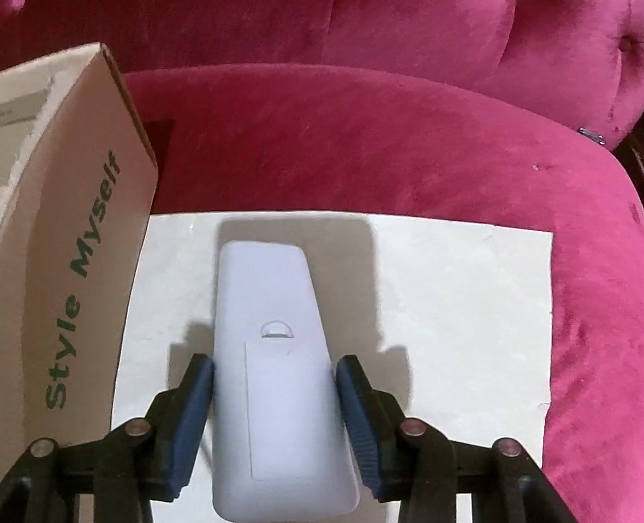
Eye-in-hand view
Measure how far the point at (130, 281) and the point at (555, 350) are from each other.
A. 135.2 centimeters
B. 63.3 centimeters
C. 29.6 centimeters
C
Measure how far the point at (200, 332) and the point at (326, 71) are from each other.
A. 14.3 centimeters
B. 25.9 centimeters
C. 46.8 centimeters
B
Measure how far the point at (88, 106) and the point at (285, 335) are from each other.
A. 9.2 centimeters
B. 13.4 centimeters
B
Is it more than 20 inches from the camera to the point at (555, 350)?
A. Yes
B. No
B
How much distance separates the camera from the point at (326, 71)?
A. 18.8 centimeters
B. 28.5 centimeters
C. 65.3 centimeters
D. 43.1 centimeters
B
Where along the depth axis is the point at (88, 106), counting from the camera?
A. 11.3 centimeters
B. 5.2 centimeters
A
